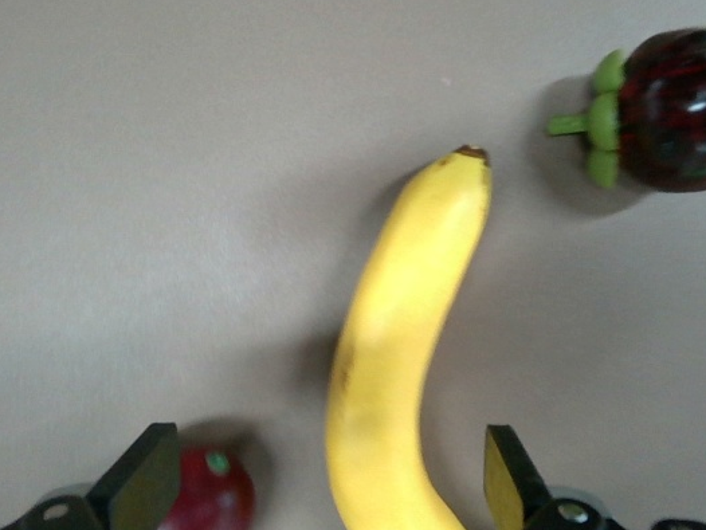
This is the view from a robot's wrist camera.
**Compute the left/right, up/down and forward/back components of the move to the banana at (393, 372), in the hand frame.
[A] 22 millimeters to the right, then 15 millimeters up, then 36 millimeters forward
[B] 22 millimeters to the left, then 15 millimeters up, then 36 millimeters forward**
[A] 22 millimeters to the right, then 15 millimeters up, then 36 millimeters forward

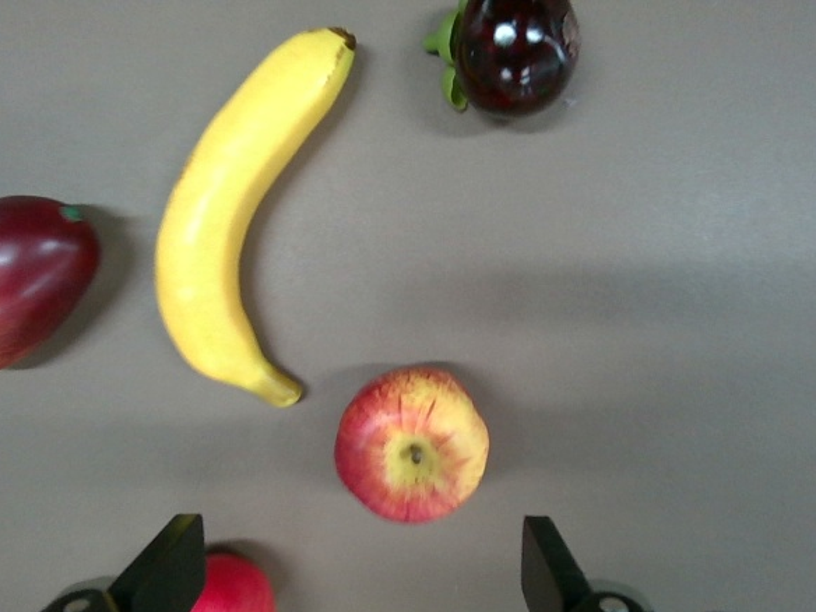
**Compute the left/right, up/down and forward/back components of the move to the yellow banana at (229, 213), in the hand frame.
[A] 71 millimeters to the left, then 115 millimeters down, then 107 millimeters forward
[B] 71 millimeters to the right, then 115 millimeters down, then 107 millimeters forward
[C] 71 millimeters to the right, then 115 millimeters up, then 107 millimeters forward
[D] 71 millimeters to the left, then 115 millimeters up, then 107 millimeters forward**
[D] 71 millimeters to the left, then 115 millimeters up, then 107 millimeters forward

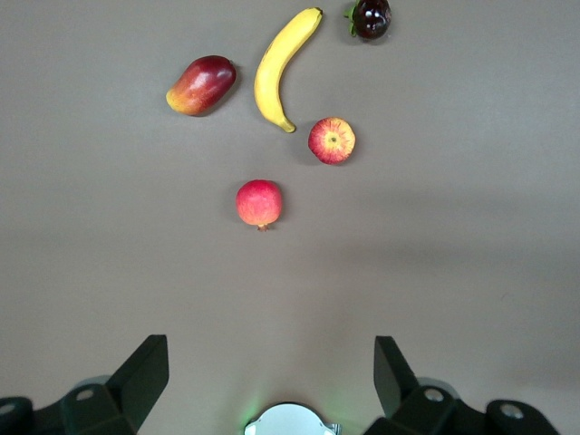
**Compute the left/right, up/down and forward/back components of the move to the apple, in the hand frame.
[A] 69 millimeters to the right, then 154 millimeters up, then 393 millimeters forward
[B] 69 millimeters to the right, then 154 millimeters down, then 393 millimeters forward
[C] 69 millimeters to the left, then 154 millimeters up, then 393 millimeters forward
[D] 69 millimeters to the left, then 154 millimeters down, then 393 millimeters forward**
[A] 69 millimeters to the right, then 154 millimeters up, then 393 millimeters forward

